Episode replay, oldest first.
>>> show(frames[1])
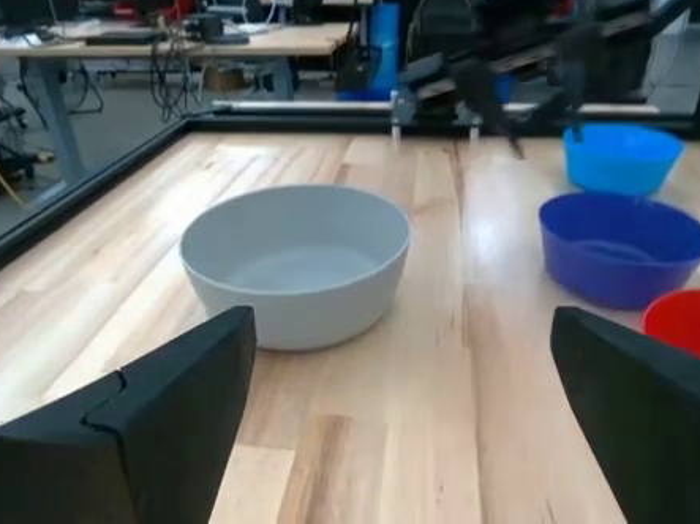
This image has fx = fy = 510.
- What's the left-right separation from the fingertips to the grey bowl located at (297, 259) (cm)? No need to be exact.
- left 6 cm
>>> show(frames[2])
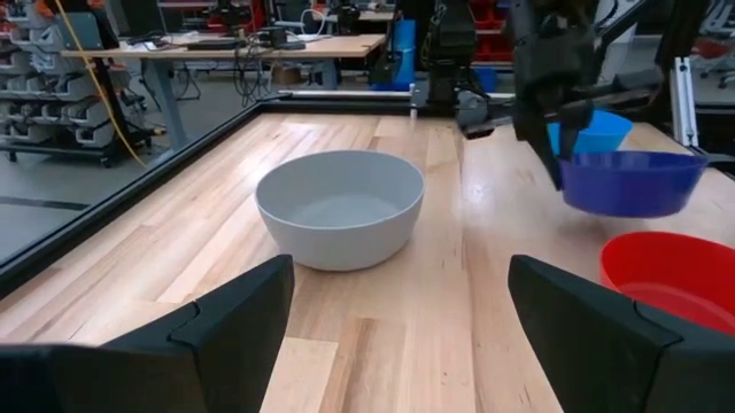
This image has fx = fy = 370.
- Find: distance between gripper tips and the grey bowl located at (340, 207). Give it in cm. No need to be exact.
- 32 cm
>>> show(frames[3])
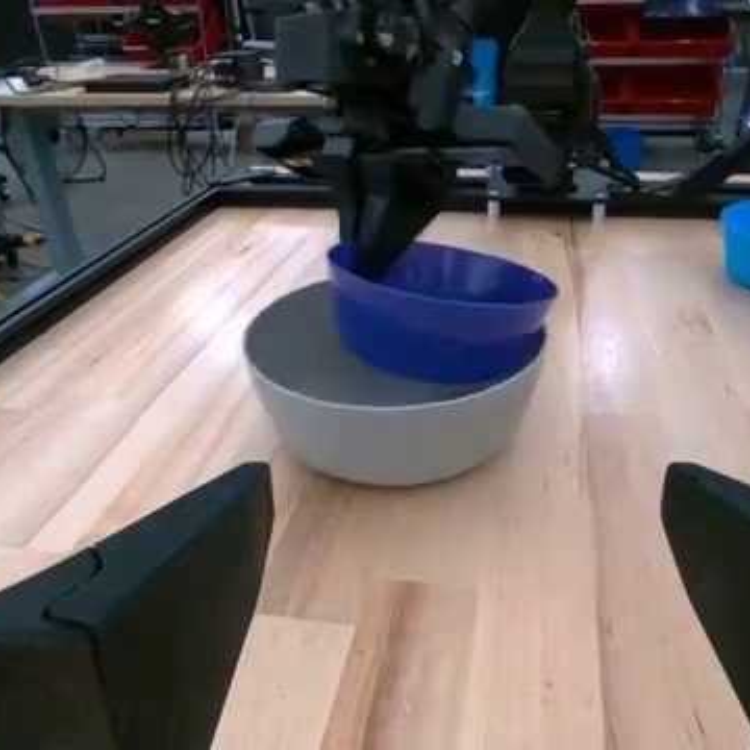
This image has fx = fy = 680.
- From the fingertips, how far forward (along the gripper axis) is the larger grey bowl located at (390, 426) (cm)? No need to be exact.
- 18 cm
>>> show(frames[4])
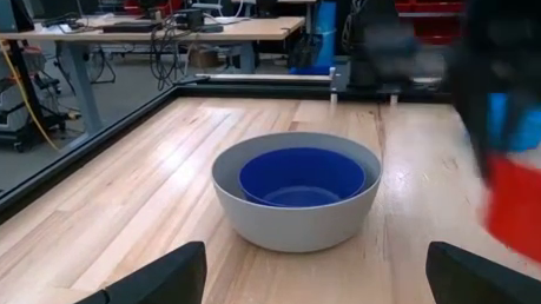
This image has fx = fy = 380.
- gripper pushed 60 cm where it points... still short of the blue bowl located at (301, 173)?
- no
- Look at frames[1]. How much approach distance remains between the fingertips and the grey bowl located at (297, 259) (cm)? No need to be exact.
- 30 cm
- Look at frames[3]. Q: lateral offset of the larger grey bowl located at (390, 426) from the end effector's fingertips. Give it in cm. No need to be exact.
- left 2 cm
